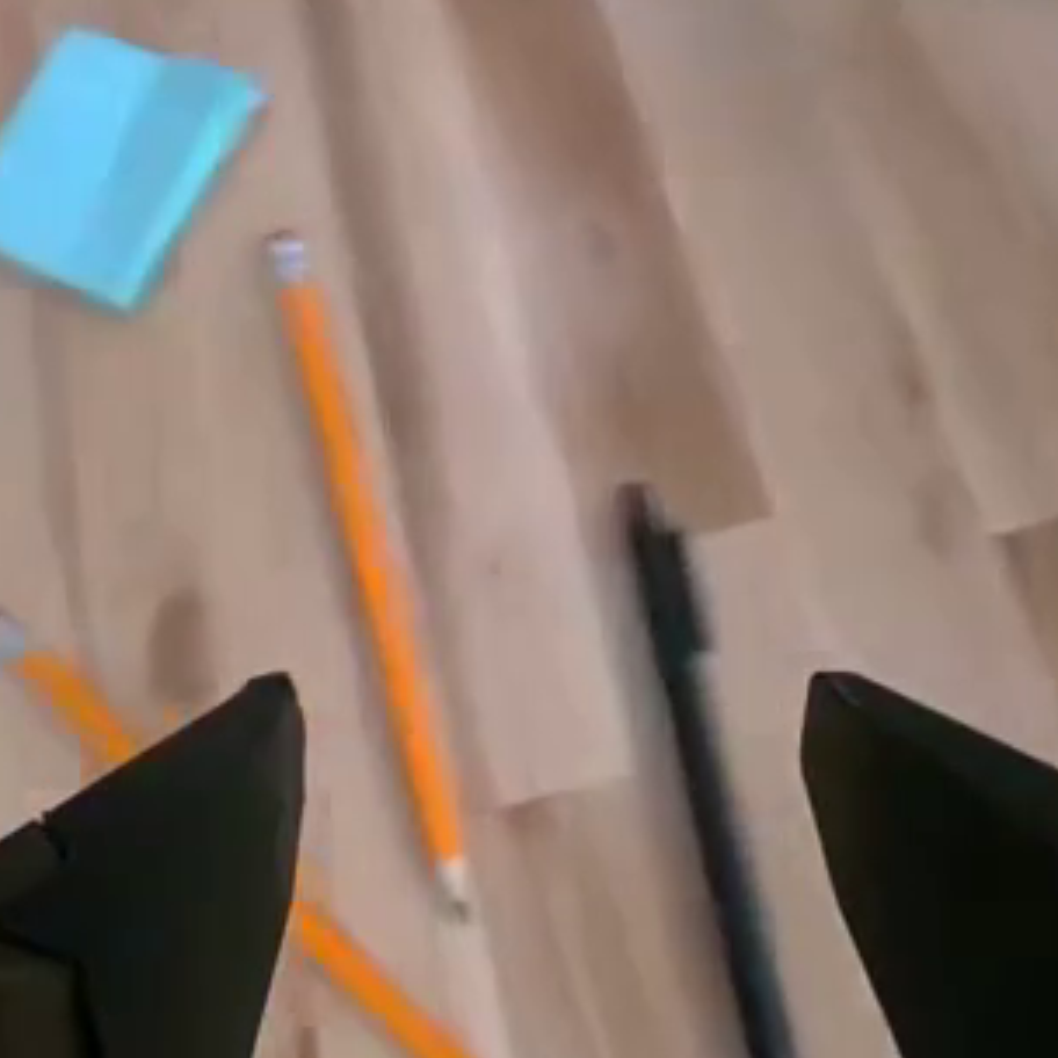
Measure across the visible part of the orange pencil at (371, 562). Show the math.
Physical span ≈ 18.6 cm
Opposite edges: (285, 236), (465, 912)
Apparent span = sqrt((465 - 285)^2 + (912 - 236)^2) = 700 px
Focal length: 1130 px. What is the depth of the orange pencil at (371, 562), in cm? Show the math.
Distance from the camera = focal length * physical span / apparent span = 1130 * 18.6 / 700 = 30.0 cm
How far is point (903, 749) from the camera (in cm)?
8.8
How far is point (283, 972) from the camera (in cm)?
26.2
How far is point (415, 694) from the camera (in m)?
0.27
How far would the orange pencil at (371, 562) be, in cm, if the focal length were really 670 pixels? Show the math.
Distance from the camera = focal length * physical span / apparent span = 670 * 18.6 / 700 = 17.8 cm
